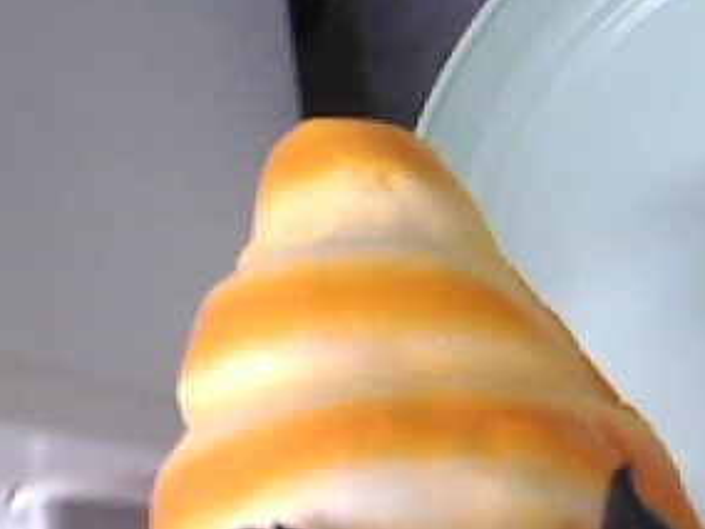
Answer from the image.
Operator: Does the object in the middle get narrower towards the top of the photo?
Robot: Yes, it gets narrower towards the top.
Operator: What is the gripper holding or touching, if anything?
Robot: Possibly the striped orange and cream item
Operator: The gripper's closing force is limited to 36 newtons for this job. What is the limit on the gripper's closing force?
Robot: 36 newtons
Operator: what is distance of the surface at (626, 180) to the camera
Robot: Somewhere near 29.5 centimetres.
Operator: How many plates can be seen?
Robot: One plate
